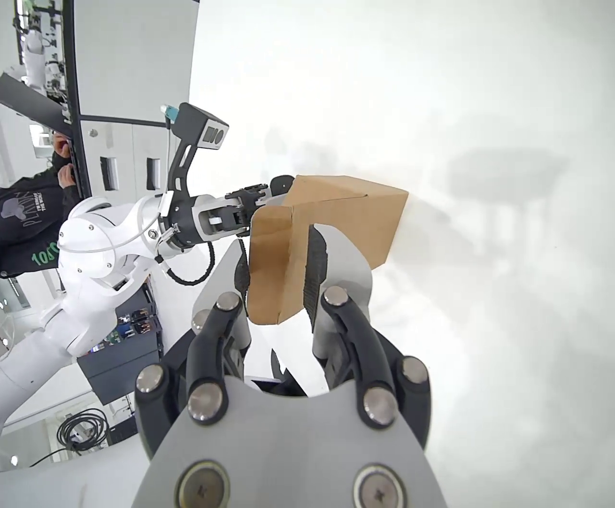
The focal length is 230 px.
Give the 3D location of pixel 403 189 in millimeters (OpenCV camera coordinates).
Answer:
(108, -55, 227)

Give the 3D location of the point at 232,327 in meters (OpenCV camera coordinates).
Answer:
(-0.021, 0.028, 0.077)

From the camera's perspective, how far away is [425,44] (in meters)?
0.186

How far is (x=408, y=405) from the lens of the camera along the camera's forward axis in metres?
0.059

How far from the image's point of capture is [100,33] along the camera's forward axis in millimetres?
500

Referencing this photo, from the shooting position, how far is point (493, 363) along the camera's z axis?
0.637ft

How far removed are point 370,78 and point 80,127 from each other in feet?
2.586

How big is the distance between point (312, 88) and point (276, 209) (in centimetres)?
24.2

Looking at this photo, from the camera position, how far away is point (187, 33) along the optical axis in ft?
1.974

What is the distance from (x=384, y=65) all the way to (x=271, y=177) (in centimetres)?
21.2

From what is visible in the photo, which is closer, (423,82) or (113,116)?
(423,82)

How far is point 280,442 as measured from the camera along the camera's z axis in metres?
0.050

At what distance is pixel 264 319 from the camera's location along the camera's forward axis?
0.138 metres

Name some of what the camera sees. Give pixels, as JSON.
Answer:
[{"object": "looping black cable", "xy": [190, 283]}]

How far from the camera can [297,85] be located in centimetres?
29.8

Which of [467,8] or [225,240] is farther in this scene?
[225,240]

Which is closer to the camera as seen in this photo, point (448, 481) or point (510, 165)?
point (510, 165)

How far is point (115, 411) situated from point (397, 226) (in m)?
6.421
